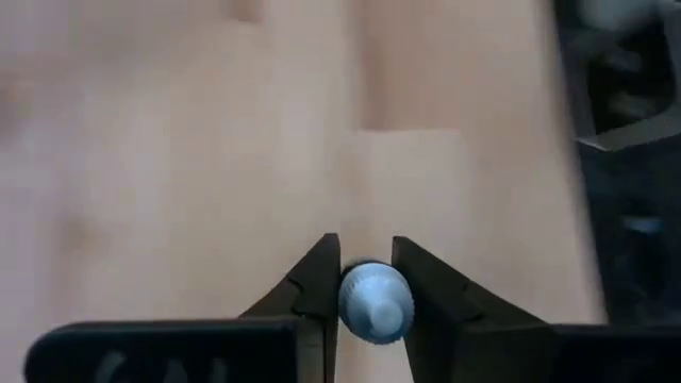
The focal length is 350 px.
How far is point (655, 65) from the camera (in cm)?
12.5
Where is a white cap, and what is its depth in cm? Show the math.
Pixel: (375, 296)
Endpoints: (376, 263), (376, 343)
Apparent span = 343 - 263 = 80 px
True span ≈ 1.7 cm
Distance from the camera = focal length * true span / apparent span = 350 * 1.7 / 80 = 7.4 cm
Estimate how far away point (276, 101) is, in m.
0.15
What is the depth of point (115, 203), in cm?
14.0
